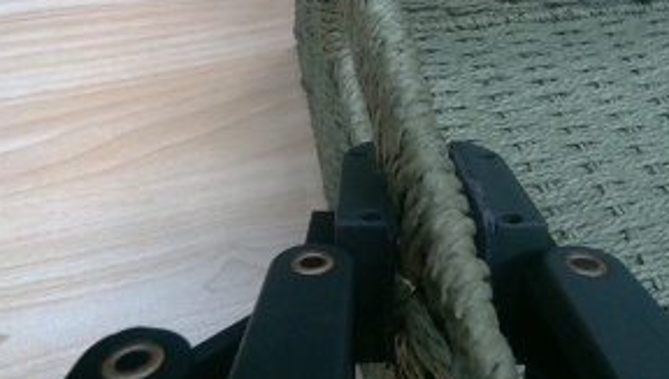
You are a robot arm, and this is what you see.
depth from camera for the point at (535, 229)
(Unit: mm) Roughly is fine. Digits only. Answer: 75
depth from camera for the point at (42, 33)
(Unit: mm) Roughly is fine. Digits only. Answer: 244
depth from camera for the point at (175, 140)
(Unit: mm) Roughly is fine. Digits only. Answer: 212
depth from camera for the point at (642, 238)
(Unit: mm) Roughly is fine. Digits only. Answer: 180
